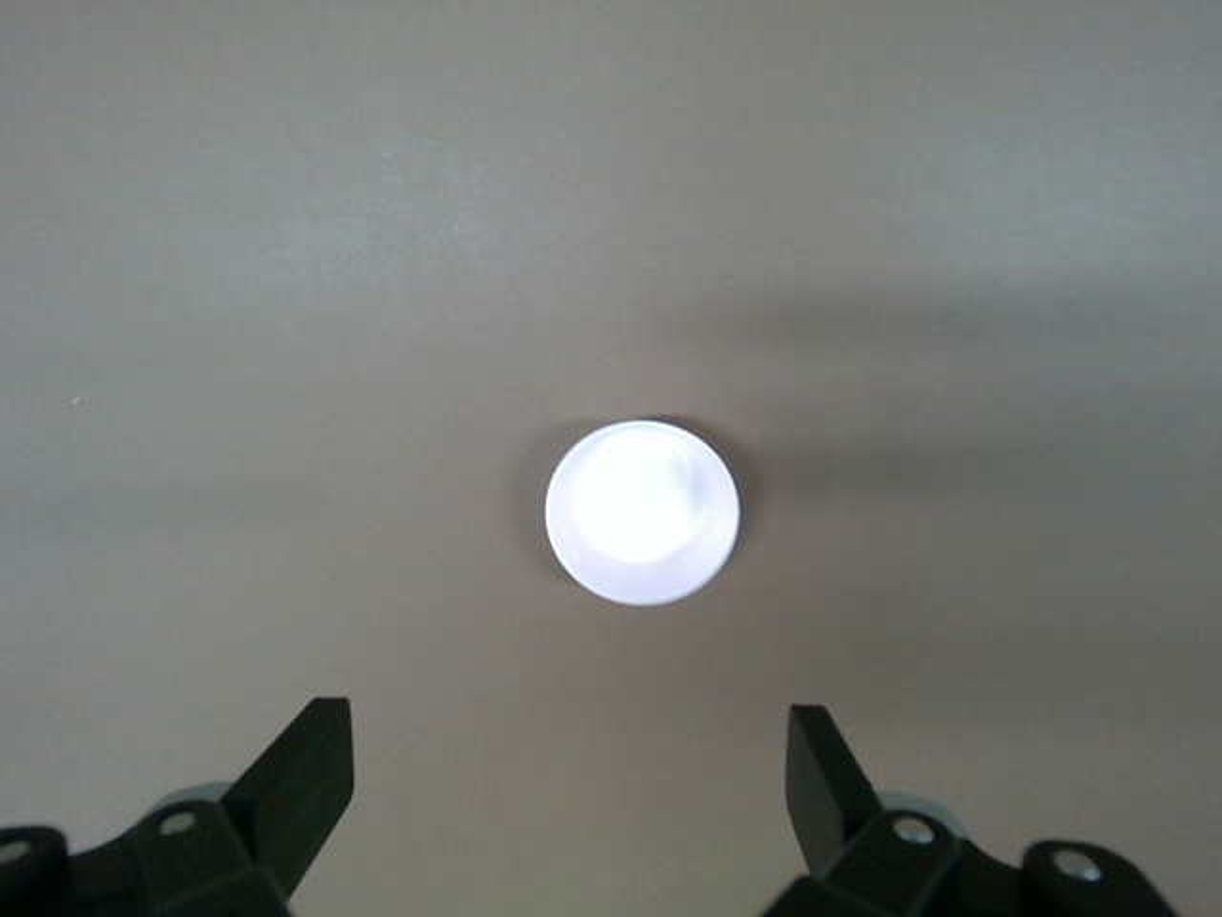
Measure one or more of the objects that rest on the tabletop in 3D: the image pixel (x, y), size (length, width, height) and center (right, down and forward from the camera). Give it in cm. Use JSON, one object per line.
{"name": "white round bowl", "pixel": [640, 512], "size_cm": [11.9, 11.6, 2.8], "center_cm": [2.0, 3.5, 48.5]}

